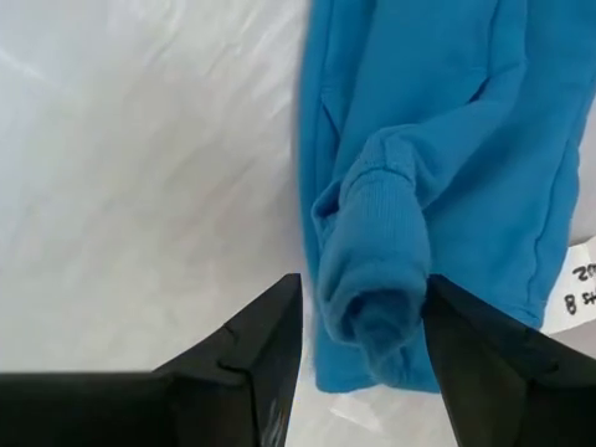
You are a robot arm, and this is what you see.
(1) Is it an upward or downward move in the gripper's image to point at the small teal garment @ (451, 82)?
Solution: up
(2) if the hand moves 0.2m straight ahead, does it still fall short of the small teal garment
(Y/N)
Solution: N
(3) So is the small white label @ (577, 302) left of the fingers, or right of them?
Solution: right
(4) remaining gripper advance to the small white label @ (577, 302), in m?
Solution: approximately 0.067m
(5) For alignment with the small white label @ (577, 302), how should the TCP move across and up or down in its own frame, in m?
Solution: right: 0.109m, down: 0.044m
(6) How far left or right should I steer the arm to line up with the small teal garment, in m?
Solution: right: 0.041m
